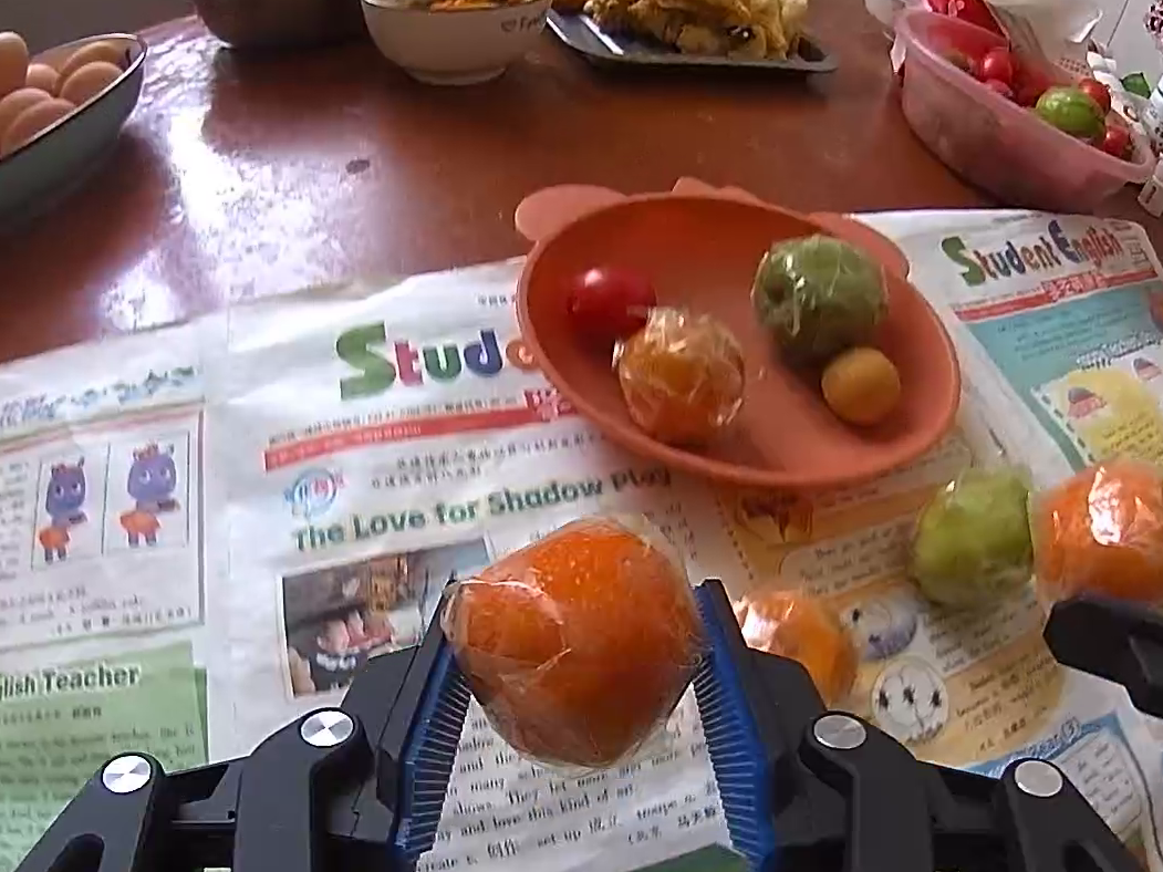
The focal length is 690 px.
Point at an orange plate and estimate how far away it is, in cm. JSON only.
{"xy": [699, 245], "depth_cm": 26.2}
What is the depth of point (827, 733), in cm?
7.7
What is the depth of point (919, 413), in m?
0.22
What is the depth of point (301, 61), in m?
0.38
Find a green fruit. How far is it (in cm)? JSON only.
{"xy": [969, 539], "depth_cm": 16.8}
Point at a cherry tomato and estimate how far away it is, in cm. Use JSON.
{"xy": [608, 300], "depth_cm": 22.1}
